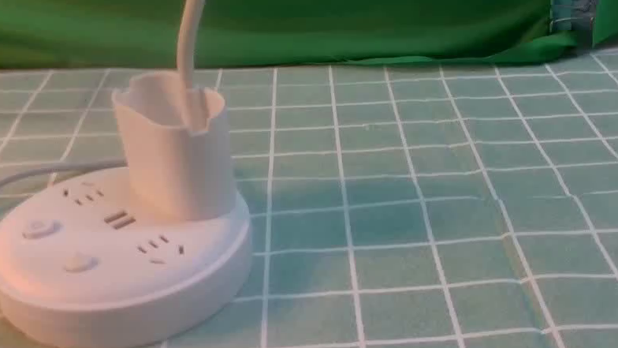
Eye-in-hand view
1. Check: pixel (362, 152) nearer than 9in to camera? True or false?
False
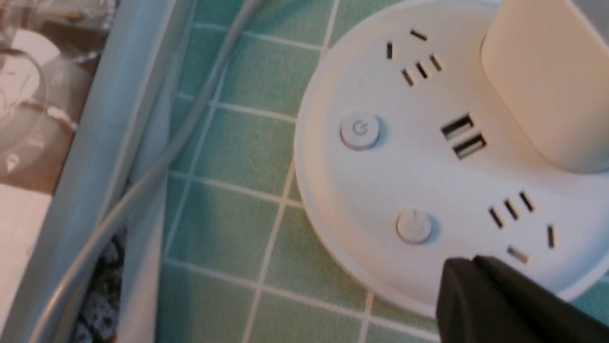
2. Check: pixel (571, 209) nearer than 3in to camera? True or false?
False
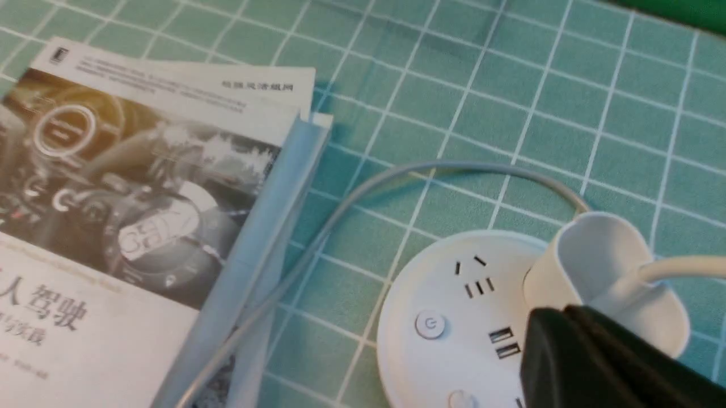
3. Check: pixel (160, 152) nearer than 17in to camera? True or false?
True
